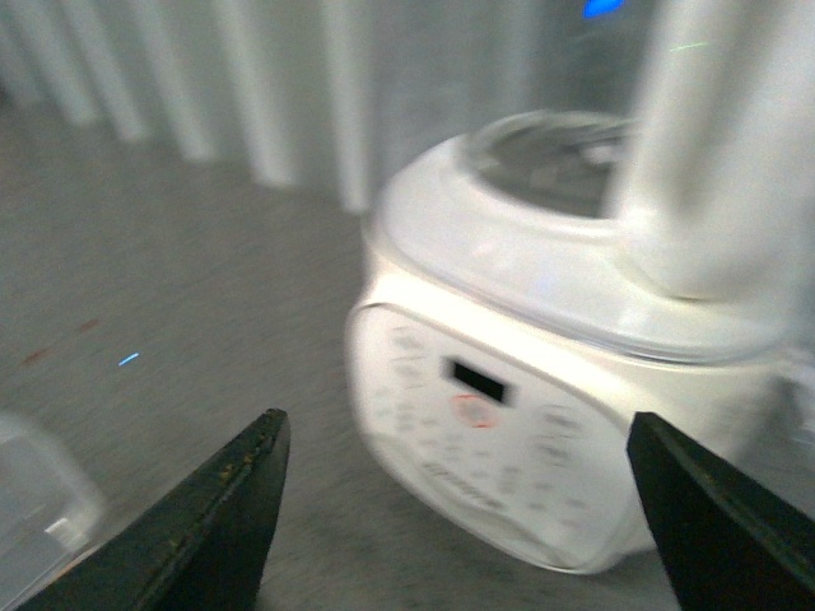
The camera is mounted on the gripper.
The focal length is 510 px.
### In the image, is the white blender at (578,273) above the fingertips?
Yes.

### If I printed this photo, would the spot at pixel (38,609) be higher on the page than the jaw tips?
No.

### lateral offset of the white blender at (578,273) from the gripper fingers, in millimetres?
Right: 53 mm.

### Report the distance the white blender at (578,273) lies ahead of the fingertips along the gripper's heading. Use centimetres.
Roughly 8.9 cm.

